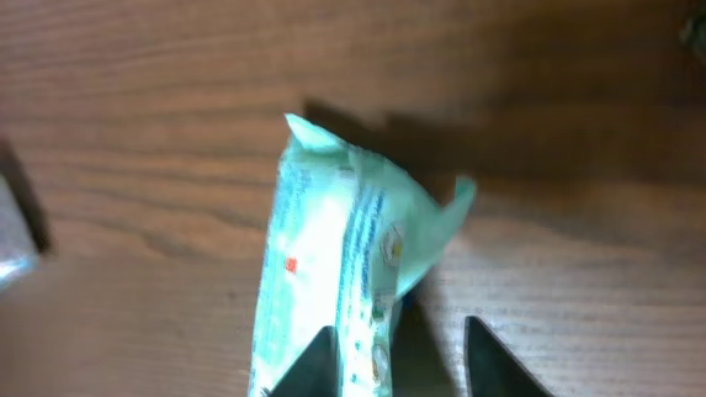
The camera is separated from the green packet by 4 inches.
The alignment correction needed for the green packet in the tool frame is 0 inches left and 1 inch up.
